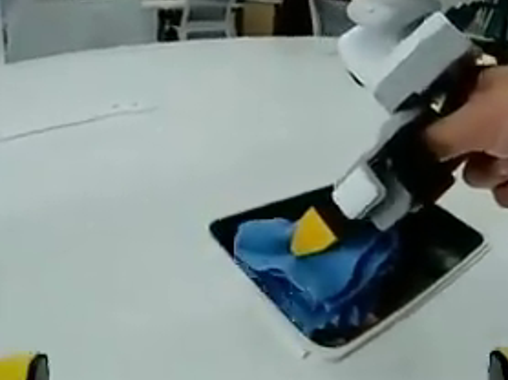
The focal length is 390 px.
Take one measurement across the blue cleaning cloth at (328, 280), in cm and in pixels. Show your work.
Real span: about 10.1 cm
Edges: (245, 270), (379, 287)
Span in pixels = sqrt((379 - 245)^2 + (287 - 270)^2) = 135 px
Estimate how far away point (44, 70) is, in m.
0.921
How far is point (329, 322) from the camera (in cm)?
26.1
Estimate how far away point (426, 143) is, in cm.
20.0
